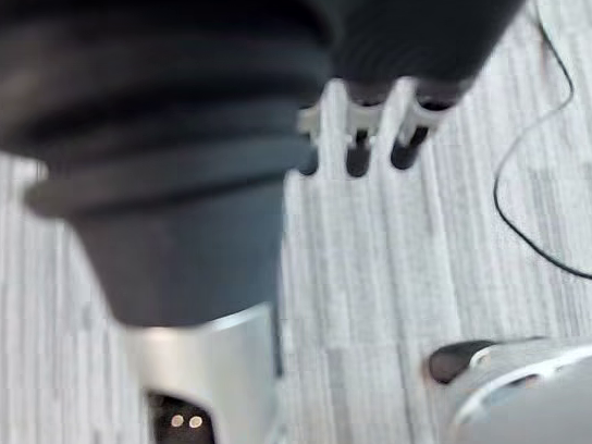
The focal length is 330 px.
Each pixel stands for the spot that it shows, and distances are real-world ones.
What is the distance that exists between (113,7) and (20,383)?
1112mm

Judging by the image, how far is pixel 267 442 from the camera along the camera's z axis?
97 millimetres

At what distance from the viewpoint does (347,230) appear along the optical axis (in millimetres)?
600

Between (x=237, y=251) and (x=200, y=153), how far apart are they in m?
0.03

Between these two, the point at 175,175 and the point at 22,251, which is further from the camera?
the point at 22,251

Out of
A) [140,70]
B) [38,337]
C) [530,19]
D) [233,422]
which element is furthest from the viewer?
[38,337]

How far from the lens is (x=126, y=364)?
2.364 feet

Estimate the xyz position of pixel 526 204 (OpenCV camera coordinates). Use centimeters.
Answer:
(36.0, -2.8, 50.8)

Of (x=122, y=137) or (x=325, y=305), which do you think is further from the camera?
(x=325, y=305)

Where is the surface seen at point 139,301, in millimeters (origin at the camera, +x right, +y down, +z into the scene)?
(-34, 17, 72)

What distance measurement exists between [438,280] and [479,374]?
0.922 feet

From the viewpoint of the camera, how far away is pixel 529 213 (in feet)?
1.65

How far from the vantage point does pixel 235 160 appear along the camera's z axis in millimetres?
76

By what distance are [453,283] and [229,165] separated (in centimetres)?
53.4

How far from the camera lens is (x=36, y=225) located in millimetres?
907

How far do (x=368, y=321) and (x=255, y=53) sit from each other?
21.40 inches

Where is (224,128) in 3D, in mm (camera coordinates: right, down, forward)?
(-16, -20, 75)

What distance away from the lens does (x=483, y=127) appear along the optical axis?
0.55 meters

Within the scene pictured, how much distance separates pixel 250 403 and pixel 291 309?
1.740 feet

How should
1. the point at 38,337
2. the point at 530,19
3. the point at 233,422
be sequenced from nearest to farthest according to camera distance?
1. the point at 233,422
2. the point at 530,19
3. the point at 38,337

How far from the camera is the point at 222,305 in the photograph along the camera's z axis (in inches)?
3.21

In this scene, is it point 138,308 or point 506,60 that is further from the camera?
point 506,60

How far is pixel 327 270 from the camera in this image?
1.968 ft
